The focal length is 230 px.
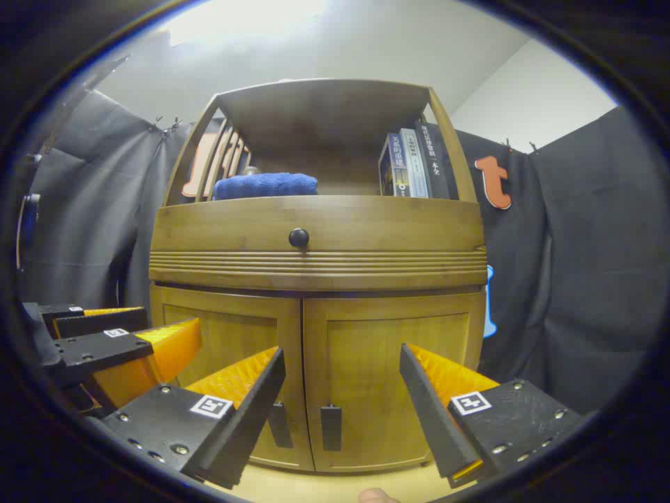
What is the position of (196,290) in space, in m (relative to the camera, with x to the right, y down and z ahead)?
(-0.192, 0.060, 0.263)

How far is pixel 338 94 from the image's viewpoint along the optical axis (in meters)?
0.448

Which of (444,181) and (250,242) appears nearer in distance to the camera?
(250,242)

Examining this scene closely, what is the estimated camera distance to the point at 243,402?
0.247 feet

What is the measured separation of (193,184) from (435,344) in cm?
87.6

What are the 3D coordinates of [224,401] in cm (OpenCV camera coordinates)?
(-4.9, 7.3, 6.8)

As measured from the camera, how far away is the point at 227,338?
0.842 ft

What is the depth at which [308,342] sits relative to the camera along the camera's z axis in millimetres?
257

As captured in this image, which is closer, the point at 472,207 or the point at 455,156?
the point at 472,207

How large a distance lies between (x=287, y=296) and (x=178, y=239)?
0.645 feet

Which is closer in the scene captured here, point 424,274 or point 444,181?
point 424,274

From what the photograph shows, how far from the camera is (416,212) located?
290 millimetres

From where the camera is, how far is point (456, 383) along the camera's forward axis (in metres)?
0.086

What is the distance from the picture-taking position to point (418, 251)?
0.909 ft

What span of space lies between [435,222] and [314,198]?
0.172 meters

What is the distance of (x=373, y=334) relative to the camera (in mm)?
260

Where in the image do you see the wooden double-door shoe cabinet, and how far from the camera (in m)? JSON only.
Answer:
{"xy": [319, 350], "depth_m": 0.255}

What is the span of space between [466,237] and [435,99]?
442 mm
